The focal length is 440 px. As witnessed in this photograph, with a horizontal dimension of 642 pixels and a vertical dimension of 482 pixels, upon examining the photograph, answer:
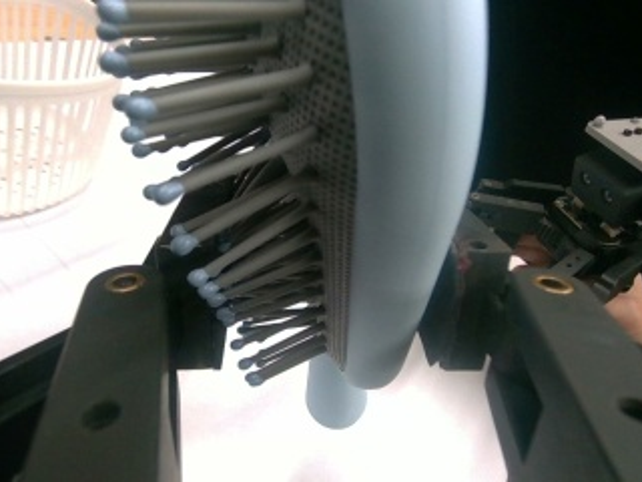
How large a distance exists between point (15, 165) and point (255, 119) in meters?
0.20

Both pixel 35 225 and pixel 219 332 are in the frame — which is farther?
pixel 35 225

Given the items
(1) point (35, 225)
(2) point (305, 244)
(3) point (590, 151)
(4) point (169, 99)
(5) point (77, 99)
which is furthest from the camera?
(3) point (590, 151)

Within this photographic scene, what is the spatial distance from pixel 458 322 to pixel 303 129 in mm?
50

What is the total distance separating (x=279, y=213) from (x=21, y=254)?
21.8 cm

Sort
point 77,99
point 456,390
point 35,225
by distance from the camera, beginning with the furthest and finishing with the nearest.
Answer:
point 456,390
point 35,225
point 77,99

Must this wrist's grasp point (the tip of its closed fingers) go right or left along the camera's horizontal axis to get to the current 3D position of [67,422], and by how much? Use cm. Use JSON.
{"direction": "left", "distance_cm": 2.8}

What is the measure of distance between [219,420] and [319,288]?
0.552 ft

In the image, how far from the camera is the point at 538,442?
6.7 cm

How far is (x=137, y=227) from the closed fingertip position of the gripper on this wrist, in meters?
0.21

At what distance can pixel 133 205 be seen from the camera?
0.955ft

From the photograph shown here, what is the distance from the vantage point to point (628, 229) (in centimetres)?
26.8

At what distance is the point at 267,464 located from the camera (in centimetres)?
22.3

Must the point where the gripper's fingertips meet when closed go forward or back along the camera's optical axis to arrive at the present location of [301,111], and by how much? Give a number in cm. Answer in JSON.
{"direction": "back", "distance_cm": 3.9}

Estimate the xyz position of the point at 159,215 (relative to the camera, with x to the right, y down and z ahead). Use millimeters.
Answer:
(-113, -18, 297)

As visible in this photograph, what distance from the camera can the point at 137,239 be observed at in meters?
0.28

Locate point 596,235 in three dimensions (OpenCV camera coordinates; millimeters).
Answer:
(164, -3, 270)

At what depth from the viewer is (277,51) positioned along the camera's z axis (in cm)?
6.8

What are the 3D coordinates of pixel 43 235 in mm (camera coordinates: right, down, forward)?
(-162, -3, 243)

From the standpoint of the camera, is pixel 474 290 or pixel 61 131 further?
pixel 61 131

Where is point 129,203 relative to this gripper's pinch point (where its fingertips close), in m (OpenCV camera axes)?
(-0.130, -0.021, 0.183)

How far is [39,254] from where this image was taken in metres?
0.23

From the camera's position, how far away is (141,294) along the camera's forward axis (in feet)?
0.24

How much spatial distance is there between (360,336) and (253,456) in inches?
6.65

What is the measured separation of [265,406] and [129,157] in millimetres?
208

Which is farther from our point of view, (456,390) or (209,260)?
(456,390)

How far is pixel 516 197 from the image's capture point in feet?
1.00
